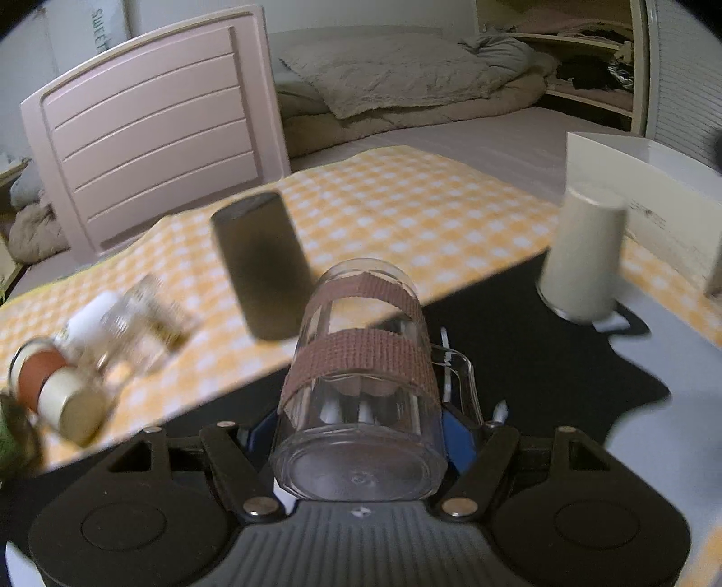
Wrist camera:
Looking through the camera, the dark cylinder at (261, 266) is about 9.7 in away.
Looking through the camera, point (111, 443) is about 8.5 in away.
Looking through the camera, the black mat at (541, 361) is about 9.0 in away.
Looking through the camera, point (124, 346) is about 10.6 in away.
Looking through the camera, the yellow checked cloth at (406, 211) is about 16.8 in away.
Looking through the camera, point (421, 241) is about 14.7 in away.
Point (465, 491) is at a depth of 2.6 in.
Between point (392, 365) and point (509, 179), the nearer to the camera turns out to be point (392, 365).
